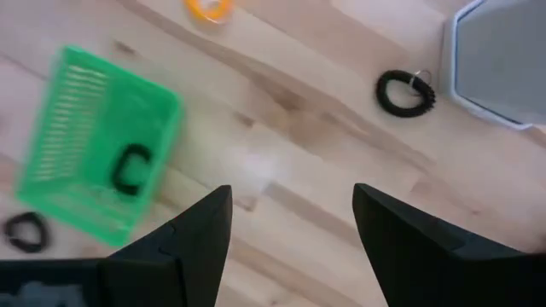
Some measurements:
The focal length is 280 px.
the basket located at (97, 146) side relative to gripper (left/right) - Left
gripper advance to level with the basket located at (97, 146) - 7 inches
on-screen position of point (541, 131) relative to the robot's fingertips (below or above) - Above
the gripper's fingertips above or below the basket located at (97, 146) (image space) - Below
